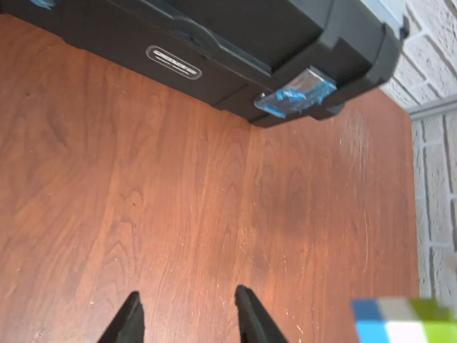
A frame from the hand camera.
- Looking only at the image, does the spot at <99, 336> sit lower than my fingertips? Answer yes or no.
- Yes
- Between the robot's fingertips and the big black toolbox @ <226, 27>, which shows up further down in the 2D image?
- The robot's fingertips
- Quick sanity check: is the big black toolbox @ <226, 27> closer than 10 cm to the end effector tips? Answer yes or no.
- No
